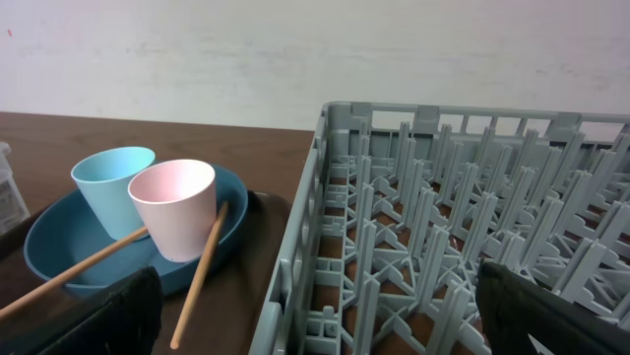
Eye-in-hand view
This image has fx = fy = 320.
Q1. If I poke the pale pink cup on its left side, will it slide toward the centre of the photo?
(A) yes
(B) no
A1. A

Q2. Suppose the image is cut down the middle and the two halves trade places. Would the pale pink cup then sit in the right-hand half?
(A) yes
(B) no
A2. A

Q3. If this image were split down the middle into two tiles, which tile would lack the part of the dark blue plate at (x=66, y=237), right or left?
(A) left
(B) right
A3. B

